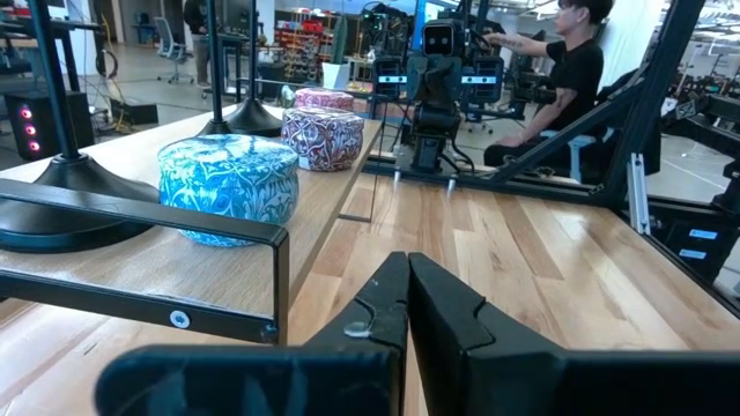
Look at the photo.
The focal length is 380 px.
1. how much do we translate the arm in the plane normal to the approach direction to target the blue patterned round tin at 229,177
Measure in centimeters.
left by 7.3 and up by 1.3
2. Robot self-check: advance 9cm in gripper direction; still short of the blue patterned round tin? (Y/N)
N
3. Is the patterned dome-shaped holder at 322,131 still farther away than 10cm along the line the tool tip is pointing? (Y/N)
Y
